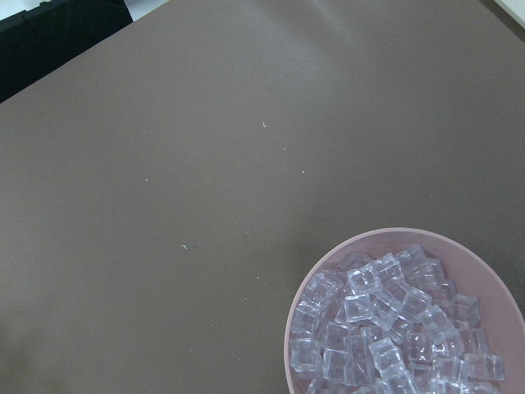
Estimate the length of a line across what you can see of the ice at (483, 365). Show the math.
Real size ≈ 2.0 cm
Endpoints: (483, 354), (483, 378)
Apparent size = 378 - 354 = 24 px
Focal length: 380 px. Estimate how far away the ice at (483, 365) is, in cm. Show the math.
Distance from the camera = focal length × real size / apparent size = 380 × 2.0 / 24 = 31.7 cm
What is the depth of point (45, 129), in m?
0.43
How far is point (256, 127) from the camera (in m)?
0.45
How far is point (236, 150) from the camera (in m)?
0.44
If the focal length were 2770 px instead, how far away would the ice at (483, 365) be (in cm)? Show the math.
Distance from the camera = focal length × real size / apparent size = 2770 × 2.0 / 24 = 230.8 cm
